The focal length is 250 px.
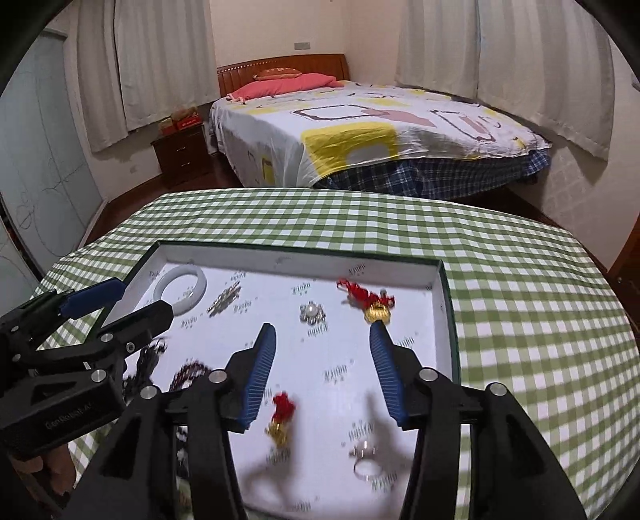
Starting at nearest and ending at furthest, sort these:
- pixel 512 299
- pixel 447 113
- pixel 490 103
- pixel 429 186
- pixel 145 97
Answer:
pixel 512 299
pixel 429 186
pixel 447 113
pixel 490 103
pixel 145 97

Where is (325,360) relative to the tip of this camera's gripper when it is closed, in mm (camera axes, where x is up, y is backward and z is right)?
(-36, -53, 0)

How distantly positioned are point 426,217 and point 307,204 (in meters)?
0.19

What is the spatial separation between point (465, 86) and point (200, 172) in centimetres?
217.4

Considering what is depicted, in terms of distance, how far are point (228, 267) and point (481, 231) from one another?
353 millimetres

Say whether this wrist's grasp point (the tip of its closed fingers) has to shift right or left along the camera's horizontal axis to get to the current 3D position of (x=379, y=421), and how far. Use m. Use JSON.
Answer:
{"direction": "right", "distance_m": 0.038}

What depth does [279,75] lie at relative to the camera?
61.50 inches

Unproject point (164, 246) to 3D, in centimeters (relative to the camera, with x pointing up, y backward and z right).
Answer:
(2.7, -26.7, -20.4)

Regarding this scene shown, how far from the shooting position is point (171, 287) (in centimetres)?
25.0

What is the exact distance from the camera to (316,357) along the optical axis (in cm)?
18.4

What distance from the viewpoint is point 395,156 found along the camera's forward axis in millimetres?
484

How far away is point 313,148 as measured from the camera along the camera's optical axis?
1.356ft

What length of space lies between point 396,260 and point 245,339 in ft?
0.49

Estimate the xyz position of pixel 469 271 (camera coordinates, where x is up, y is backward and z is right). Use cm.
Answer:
(-0.3, -24.2, 16.4)

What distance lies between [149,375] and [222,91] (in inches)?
94.96

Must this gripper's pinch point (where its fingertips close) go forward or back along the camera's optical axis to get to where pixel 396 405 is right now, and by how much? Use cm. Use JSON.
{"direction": "back", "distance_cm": 5.8}

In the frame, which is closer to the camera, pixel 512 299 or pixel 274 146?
pixel 512 299

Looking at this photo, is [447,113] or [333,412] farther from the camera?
[447,113]

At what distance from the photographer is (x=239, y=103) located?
4.535 feet

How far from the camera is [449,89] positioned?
1.18 meters

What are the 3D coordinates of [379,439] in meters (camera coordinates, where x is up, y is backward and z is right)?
(-0.116, -0.133, 0.038)

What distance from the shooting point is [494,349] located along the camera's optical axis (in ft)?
0.55

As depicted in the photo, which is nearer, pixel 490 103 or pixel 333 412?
pixel 333 412

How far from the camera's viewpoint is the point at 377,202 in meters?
0.38

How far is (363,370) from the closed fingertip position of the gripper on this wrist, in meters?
0.07

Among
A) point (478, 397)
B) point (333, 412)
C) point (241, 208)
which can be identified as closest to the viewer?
point (478, 397)

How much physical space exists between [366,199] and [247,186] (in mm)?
777
